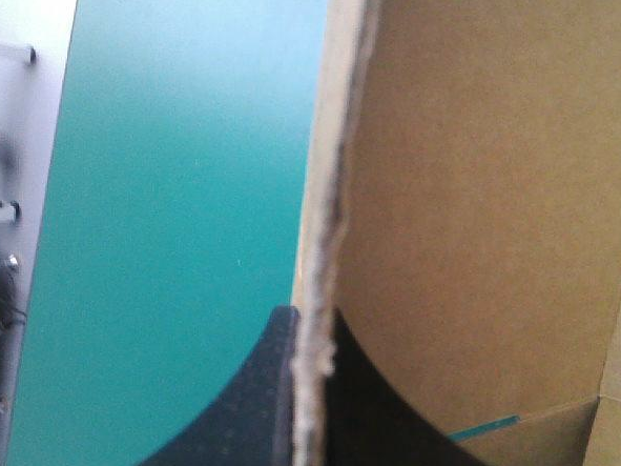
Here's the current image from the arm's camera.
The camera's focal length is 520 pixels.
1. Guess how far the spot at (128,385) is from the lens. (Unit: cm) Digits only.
45.6
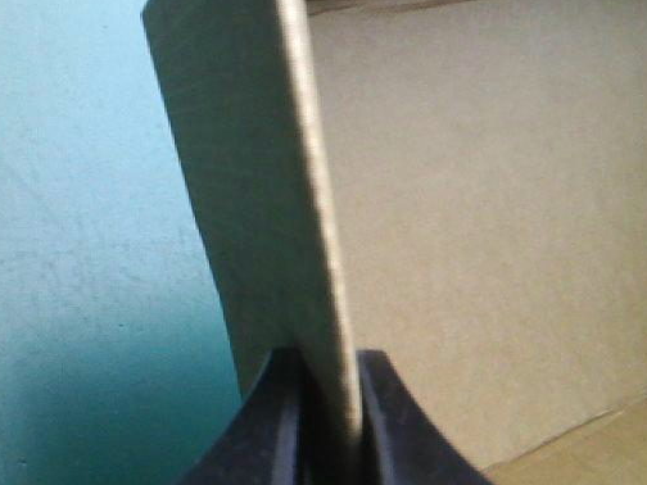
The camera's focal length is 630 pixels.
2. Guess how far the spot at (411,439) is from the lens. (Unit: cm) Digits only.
8.5
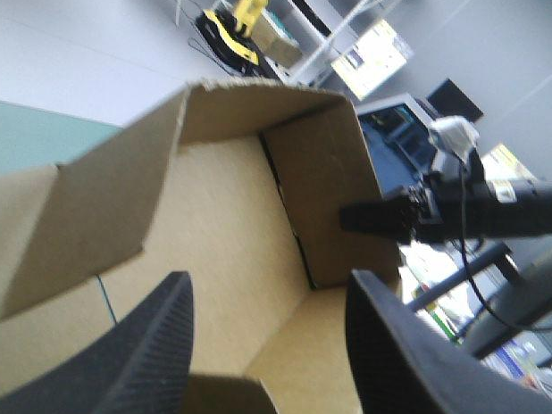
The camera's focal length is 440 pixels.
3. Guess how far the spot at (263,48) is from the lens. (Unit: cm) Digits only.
408.4
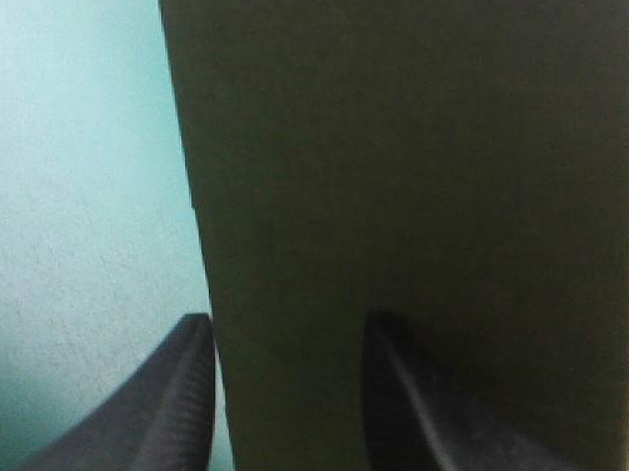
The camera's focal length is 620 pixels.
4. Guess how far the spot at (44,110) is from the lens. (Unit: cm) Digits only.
49.7
